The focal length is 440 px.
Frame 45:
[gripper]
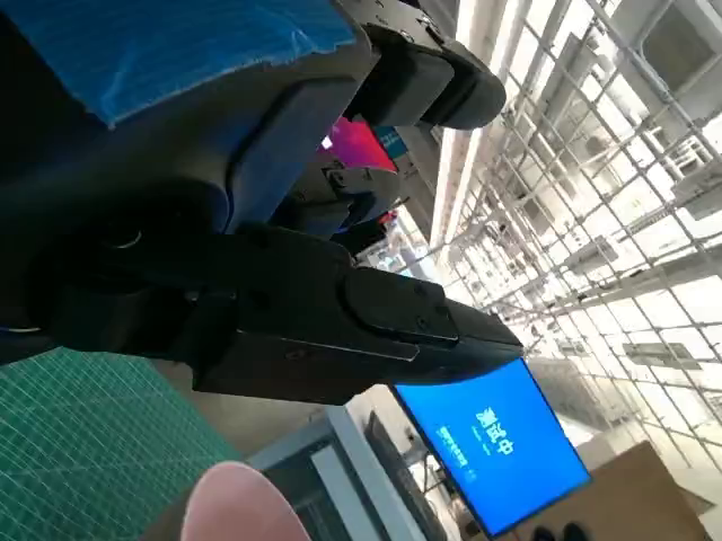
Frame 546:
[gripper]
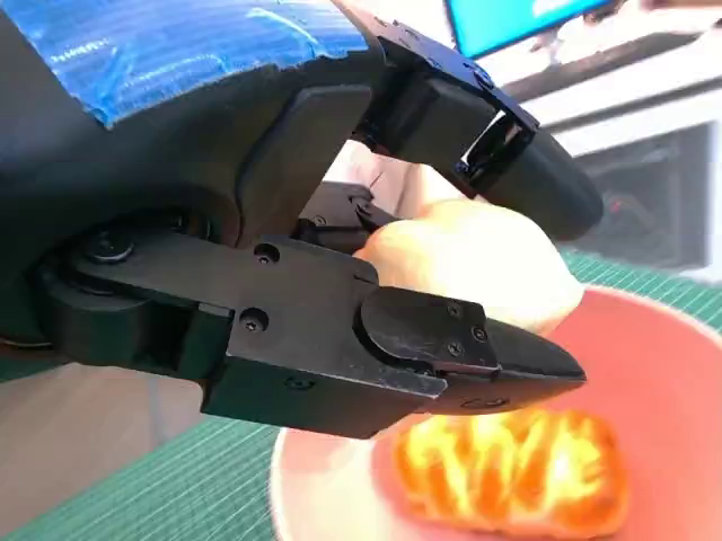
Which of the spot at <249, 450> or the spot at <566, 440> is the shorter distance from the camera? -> The spot at <566, 440>
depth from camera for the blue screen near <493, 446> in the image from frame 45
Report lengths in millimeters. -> 1128 millimetres
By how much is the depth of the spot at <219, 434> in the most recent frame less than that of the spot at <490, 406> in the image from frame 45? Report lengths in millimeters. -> 755 millimetres
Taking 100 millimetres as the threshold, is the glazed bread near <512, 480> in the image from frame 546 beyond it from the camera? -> Yep
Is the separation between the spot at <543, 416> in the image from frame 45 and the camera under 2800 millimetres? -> Yep
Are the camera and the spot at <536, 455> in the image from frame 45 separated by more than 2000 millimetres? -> Nope
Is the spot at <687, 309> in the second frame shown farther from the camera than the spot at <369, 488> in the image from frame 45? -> Nope
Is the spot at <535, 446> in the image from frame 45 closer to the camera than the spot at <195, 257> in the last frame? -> Nope
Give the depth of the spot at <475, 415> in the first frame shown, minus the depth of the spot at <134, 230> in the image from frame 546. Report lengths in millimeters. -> 1069 millimetres
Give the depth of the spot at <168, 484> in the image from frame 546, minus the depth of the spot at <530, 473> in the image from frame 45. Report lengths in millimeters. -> -780 millimetres
